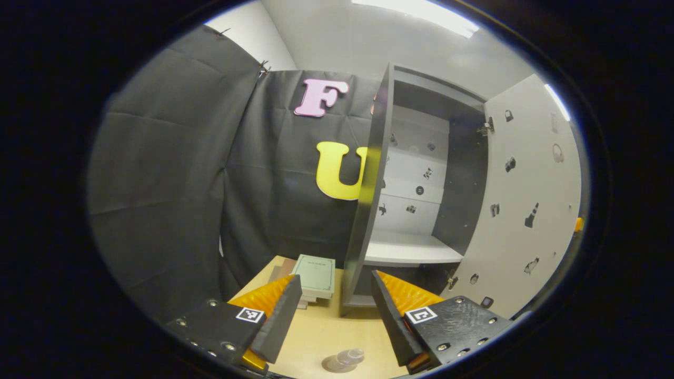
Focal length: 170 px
Estimate the distance between the camera and the spot at pixel x=244, y=240. Report lengths in centimetres. Round it. Write numbers in words. Eighty-three centimetres
Which is the more distant of the cabinet at x=378, y=173 and the spot at pixel x=212, y=202? The spot at pixel x=212, y=202
Check if the spot at pixel x=474, y=133 is closer to camera than the spot at pixel x=278, y=77. (Y/N) Y
